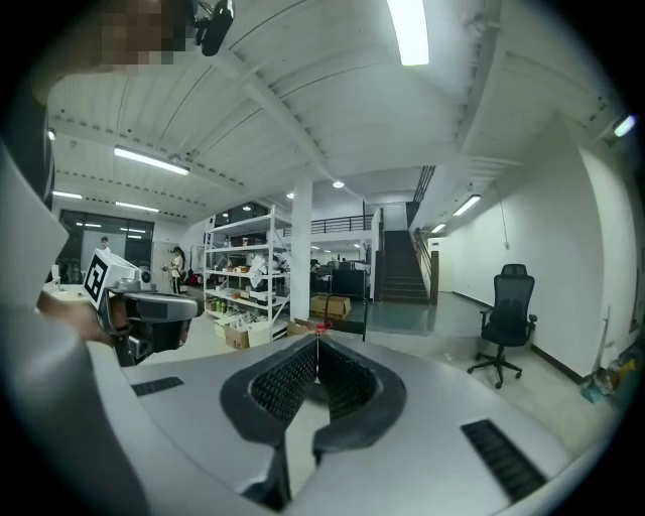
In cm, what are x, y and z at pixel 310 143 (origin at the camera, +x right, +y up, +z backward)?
(-11.0, 159.2, -175.4)

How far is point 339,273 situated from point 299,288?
1608 mm

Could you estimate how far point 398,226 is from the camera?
26.664 feet

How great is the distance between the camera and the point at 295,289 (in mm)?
2320

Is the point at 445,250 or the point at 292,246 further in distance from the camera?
the point at 445,250

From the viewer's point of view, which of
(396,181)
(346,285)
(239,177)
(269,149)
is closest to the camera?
(269,149)

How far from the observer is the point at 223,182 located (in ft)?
8.365

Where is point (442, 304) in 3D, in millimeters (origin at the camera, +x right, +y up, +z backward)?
(2968, -1038, -2999)

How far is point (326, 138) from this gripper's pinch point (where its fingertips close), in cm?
239.4

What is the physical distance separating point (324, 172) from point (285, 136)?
81.2 centimetres

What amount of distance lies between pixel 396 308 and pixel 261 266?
280.1 cm

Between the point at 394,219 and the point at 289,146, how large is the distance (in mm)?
8088

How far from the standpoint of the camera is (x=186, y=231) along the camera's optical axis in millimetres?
4663

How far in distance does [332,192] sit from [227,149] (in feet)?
22.864

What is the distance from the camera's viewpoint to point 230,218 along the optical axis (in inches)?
253.21

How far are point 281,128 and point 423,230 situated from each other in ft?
18.743

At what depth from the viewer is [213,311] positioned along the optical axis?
8.817 feet

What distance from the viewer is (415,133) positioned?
143.1cm

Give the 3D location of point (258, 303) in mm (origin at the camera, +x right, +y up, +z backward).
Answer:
(-857, -598, -2036)

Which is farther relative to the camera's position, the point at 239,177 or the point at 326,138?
the point at 239,177

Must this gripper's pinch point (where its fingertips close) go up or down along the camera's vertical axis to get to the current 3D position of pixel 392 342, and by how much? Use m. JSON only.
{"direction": "down", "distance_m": 1.041}

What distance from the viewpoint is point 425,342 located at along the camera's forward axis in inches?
63.60

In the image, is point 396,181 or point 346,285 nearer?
point 346,285

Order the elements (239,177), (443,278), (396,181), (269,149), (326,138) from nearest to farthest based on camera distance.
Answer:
1. (326,138)
2. (269,149)
3. (239,177)
4. (443,278)
5. (396,181)

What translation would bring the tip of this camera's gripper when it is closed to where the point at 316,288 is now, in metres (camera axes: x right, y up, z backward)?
(-0.061, -0.793, -4.585)

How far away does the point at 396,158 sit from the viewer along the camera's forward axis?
5.869ft

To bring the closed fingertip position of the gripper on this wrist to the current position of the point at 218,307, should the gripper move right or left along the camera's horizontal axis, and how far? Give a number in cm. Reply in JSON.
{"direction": "left", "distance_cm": 204.4}
